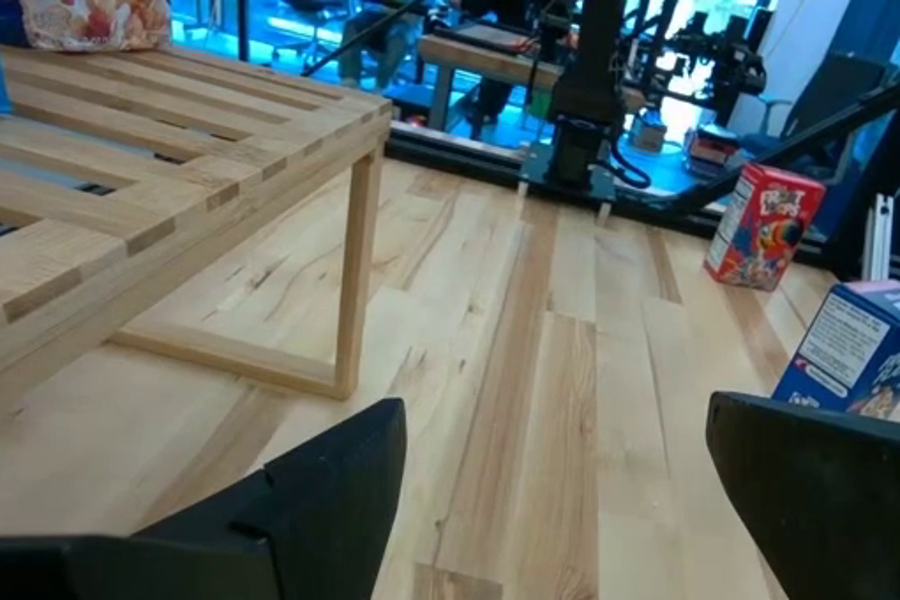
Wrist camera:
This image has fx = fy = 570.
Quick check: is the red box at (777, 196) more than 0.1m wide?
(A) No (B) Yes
A
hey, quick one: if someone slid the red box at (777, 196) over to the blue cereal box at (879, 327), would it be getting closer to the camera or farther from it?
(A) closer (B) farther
A
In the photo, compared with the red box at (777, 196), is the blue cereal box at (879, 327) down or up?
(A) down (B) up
A
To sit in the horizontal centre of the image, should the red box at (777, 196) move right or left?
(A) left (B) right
A
